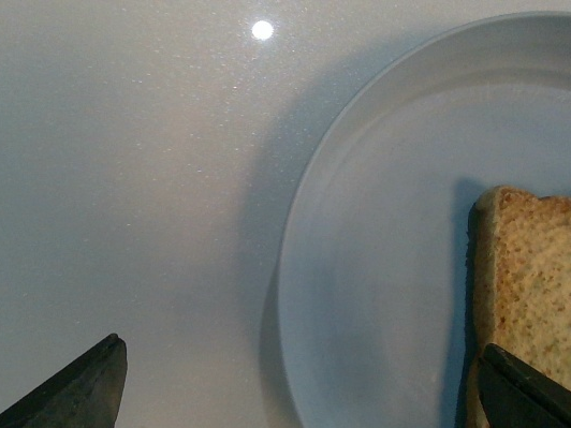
the bread seen at column 546, row 291 less than 5.7 centimeters from the end effector fingertips
Yes or no?
No.
the plate seen at column 380, row 247 less than 20 centimeters from the end effector fingertips
Yes or no?
Yes.
